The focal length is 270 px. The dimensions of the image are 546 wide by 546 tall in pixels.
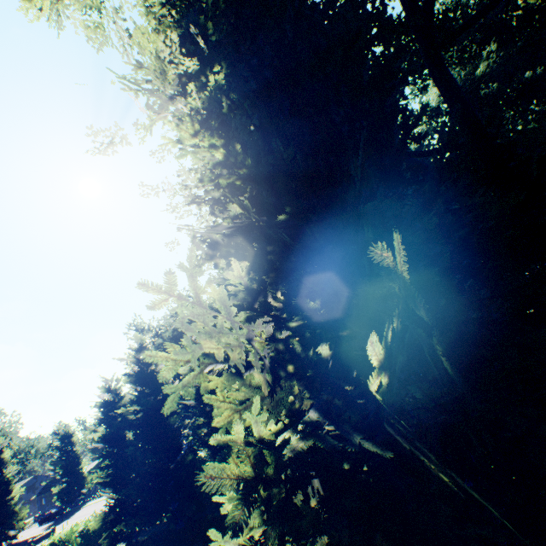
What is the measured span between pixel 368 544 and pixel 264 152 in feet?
22.7

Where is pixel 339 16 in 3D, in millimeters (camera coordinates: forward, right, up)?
(6555, 1608, 6155)

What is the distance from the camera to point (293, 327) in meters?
5.60

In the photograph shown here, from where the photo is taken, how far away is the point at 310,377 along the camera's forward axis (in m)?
6.06

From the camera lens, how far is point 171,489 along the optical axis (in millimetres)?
19562

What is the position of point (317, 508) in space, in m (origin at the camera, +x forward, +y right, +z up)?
(3.62, 0.59, -3.13)

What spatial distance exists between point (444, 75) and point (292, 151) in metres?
3.58

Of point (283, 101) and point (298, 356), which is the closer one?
point (298, 356)

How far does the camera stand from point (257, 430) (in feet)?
13.3

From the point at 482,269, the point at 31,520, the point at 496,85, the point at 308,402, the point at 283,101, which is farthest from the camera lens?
the point at 31,520

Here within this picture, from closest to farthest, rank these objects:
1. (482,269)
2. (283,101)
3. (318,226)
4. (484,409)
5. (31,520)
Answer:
1. (482,269)
2. (484,409)
3. (318,226)
4. (283,101)
5. (31,520)

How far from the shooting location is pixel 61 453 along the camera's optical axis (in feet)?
191

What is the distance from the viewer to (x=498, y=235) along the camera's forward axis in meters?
3.54

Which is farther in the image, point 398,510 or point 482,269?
point 398,510

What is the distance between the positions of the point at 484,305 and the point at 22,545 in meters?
63.2

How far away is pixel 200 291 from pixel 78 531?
34.2 meters

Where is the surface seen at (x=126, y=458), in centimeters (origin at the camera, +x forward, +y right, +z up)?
(2106, -1129, -1432)

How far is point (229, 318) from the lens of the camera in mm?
5293

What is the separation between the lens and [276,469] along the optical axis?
356 cm

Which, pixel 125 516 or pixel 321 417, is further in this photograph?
pixel 125 516

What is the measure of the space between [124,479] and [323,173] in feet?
87.2

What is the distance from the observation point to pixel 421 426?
3.83 meters

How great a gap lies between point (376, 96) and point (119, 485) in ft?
91.1
